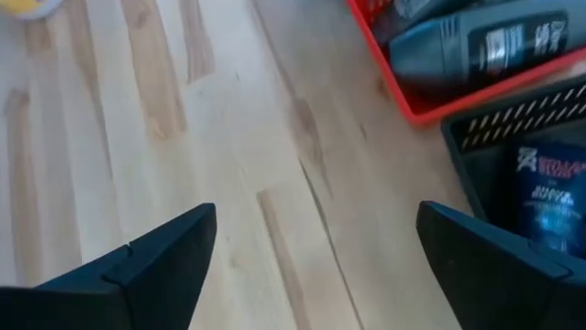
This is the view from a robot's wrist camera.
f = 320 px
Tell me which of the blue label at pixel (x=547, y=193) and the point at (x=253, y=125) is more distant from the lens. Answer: point at (x=253, y=125)
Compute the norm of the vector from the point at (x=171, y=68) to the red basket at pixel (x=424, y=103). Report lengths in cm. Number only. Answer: 24
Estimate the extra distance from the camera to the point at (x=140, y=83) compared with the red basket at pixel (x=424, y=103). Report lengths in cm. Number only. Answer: 11
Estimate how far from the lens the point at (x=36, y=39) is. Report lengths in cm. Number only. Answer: 39
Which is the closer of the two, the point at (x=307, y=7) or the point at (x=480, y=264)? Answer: point at (x=480, y=264)
